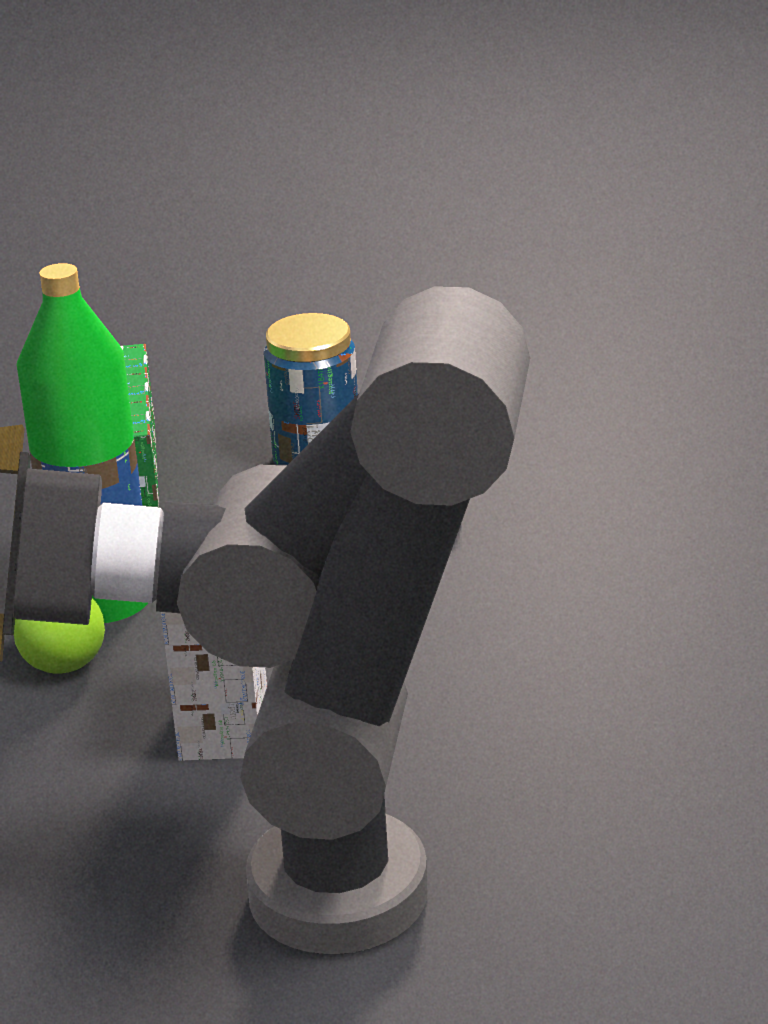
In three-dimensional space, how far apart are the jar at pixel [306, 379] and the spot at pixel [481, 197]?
0.72 meters
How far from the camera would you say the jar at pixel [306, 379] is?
1.98 meters
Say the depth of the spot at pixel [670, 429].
2.09 meters
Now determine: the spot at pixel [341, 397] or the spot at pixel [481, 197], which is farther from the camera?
the spot at pixel [481, 197]
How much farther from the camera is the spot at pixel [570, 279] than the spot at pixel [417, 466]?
1.14 meters
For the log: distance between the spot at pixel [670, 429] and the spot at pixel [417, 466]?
0.86 meters
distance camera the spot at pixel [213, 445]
2.11 meters
